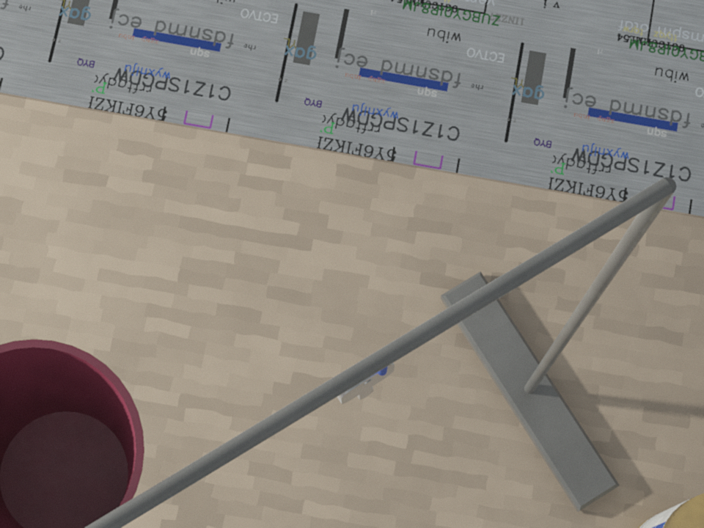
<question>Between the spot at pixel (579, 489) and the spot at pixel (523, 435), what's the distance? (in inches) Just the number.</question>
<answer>1.9</answer>
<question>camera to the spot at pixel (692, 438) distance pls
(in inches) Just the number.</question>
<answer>40.5</answer>
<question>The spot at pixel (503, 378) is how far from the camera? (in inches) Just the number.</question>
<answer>40.4</answer>
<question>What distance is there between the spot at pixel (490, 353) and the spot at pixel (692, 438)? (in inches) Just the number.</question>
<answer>5.4</answer>
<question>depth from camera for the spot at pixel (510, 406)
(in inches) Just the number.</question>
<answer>40.6</answer>
